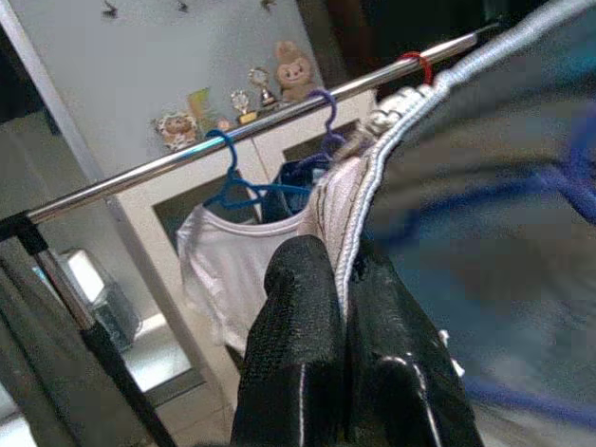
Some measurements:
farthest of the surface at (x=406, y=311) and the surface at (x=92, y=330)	surface at (x=92, y=330)
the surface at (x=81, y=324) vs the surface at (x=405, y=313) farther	surface at (x=81, y=324)
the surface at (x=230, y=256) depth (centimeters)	59.4
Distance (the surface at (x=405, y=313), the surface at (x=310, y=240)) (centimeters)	2.6
